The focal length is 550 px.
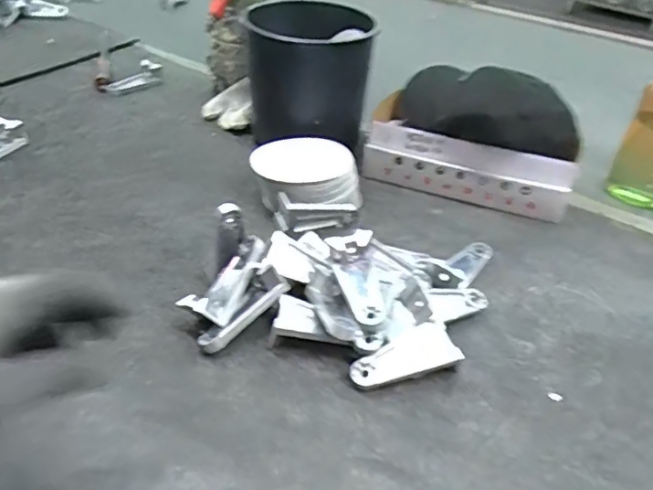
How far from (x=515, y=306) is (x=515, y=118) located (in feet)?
0.724

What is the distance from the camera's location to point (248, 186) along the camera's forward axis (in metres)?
0.726

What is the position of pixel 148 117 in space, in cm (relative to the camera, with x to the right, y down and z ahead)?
(-27.8, -19.9, 86.5)

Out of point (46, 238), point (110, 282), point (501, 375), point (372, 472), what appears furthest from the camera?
point (46, 238)

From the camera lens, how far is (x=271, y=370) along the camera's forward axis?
0.496m

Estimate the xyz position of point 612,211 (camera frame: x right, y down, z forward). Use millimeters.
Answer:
(384, -45, 744)

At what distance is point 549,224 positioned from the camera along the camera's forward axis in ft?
2.289

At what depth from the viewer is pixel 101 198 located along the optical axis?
66.8cm

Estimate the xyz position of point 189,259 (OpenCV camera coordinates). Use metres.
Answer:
(-0.148, 0.015, 0.599)

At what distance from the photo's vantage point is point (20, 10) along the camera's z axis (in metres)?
1.104

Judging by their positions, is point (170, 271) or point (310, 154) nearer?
point (170, 271)

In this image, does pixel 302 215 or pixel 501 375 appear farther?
pixel 302 215

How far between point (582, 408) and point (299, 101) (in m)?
0.497

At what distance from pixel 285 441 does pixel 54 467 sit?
0.172 metres

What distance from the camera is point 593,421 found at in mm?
469

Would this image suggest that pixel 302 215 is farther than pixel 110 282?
Yes

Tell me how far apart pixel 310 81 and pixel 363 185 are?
6.08 inches

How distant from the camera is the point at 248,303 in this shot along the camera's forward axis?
51.9cm

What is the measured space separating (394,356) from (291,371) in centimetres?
9.2

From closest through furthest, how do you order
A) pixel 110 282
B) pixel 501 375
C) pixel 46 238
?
pixel 501 375 < pixel 110 282 < pixel 46 238

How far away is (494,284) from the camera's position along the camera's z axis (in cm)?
59.6

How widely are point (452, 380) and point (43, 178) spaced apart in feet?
1.796

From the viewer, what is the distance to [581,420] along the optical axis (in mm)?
470
